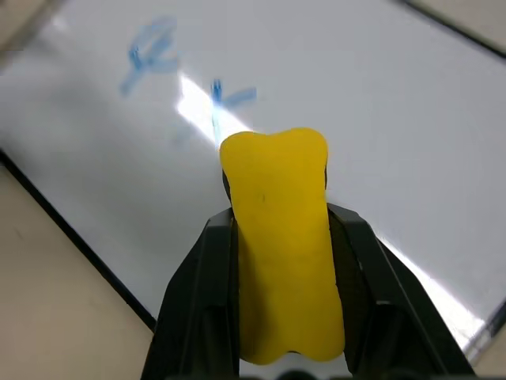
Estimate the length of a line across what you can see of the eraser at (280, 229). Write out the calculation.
Real size ≈ 6.2 cm
Edge pixels: (272, 133), (292, 352)
Apparent size = sqrt((292 - 272)^2 + (352 - 133)^2) = 220 px
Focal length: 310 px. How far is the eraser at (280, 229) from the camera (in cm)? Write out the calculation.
Depth = focal length * real size / apparent size = 310 * 6.2 / 220 = 8.7 cm
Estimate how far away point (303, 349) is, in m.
0.077
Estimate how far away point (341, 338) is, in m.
0.077
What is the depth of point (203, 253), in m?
0.074
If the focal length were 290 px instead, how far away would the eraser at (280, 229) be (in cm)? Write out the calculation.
Depth = focal length * real size / apparent size = 290 * 6.2 / 220 = 8.2 cm
